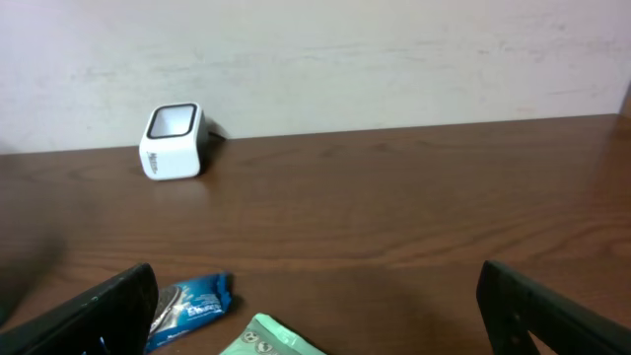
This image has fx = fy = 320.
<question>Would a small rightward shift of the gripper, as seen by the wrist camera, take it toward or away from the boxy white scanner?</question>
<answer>away from</answer>
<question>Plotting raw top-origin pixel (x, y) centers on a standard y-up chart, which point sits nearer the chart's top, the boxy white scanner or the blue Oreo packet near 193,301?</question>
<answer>the blue Oreo packet</answer>
